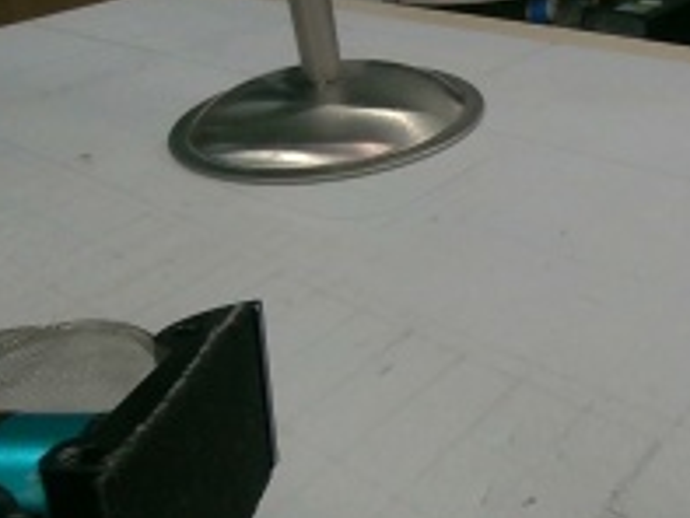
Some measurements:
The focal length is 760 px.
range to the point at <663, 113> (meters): 0.33
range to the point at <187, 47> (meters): 0.52
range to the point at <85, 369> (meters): 0.20
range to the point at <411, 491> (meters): 0.17
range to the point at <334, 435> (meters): 0.19
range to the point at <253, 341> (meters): 0.10
